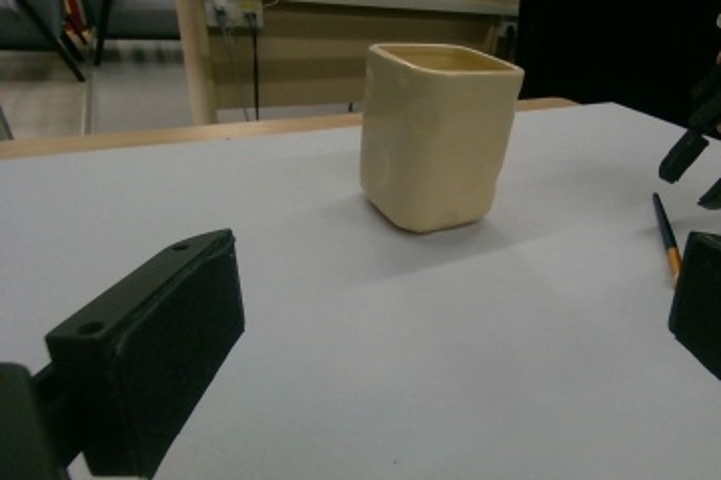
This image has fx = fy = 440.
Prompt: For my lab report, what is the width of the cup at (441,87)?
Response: Approx. 3.9 inches

